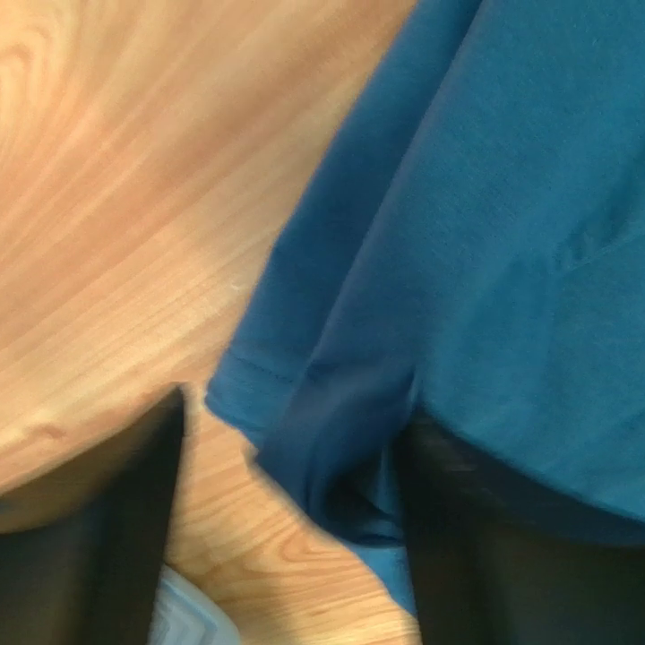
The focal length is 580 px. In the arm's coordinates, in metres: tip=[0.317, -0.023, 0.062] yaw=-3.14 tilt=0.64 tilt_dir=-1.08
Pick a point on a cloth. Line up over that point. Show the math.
Cloth: pixel (559, 271)
Spot straight below the gripper: (341, 338)
Error right in the image ≈ 0.063 m
Error up in the image ≈ 0.029 m
Image right, in the arm's axes = (cos(yaw), sin(yaw)) = (cos(-3.14), sin(-3.14)) = (-1.000, -0.002)
Image up, in the arm's axes = (-sin(yaw), cos(yaw)) = (0.002, -1.000)
Move = error right × image right + error up × image up = 0.063 × (-1.000, -0.002) + 0.029 × (0.002, -1.000) = (-0.063, -0.029) m
Goal = tip + move = (0.317, -0.023) + (-0.063, -0.029) = (0.254, -0.052) m
Distance to move = √((-0.063)² + (-0.029)²) = 0.069 m
Already lined up (within 0.02 m)? 0.069 ≥ 0.02, so no
